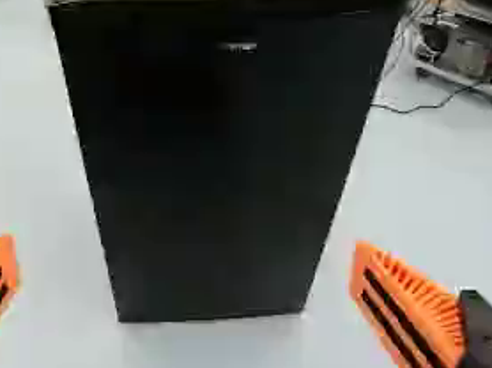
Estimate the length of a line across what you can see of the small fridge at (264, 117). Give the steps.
Physical span ~ 45.6 cm
Opposite edges: (77, 127), (367, 112)
Span in pixels = sqrt((367 - 77)**2 + (127 - 112)**2) = 290 px
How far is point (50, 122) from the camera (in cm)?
169.4
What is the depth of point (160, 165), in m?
0.719
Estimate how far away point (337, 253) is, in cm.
119.7
